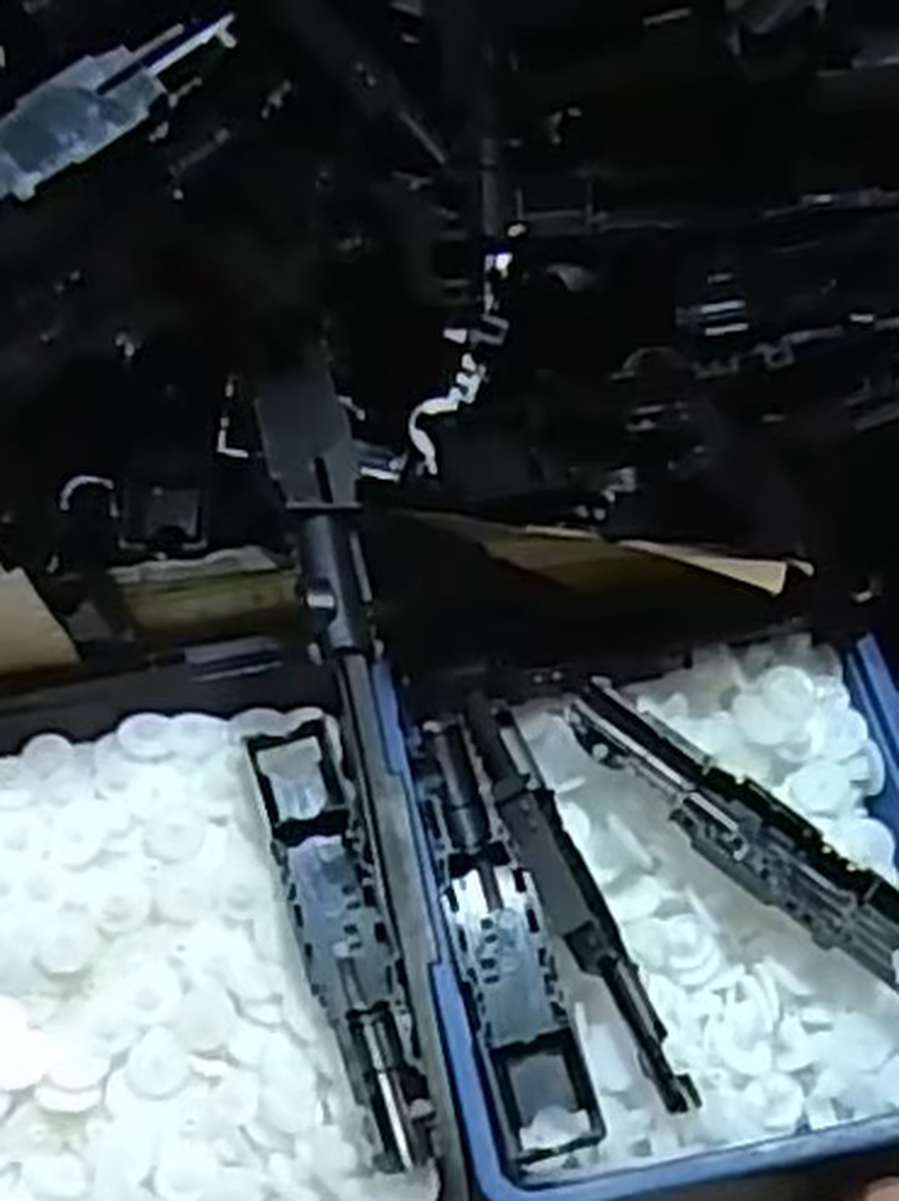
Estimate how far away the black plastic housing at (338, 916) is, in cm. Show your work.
Endpoints: (287, 723), (411, 1172)
Physical size ≈ 11.7 cm
Size in the image = √((411 - 287)² + (1172 - 723)²) = 466 px
Focal length ≈ 1390 px
Depth = focal length × physical size / size in the image = 1390 × 11.7 / 466 = 34.9 cm
